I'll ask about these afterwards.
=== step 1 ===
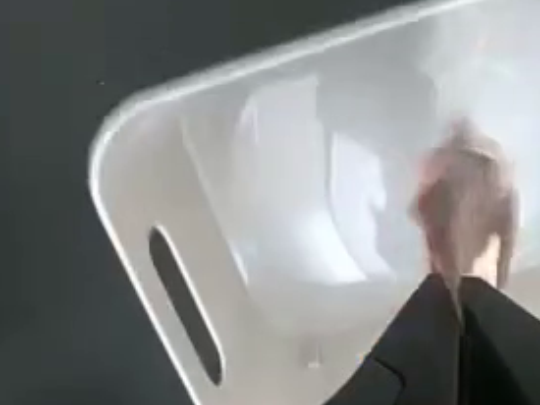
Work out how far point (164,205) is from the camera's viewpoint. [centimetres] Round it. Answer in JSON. {"answer_cm": 22}
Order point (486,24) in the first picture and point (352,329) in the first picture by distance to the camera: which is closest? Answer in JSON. {"answer": "point (486,24) in the first picture"}
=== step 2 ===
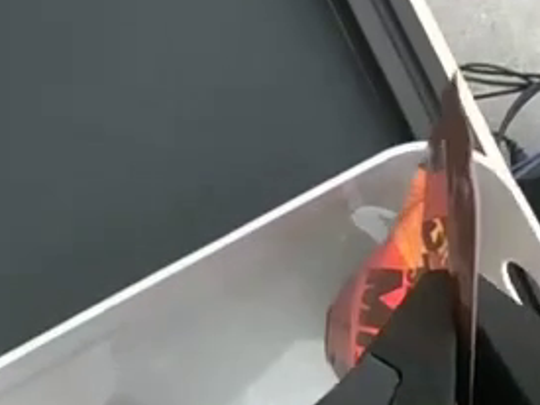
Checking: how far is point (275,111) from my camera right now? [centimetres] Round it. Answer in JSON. {"answer_cm": 22}
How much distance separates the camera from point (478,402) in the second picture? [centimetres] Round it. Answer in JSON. {"answer_cm": 8}
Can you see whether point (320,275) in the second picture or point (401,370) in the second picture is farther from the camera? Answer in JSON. {"answer": "point (320,275) in the second picture"}
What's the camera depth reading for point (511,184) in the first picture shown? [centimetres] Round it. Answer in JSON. {"answer_cm": 25}
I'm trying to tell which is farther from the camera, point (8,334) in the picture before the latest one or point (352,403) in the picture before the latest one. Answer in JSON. {"answer": "point (8,334) in the picture before the latest one"}
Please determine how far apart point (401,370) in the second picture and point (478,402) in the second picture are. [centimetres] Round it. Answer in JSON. {"answer_cm": 2}
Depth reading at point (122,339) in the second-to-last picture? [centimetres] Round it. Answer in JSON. {"answer_cm": 29}
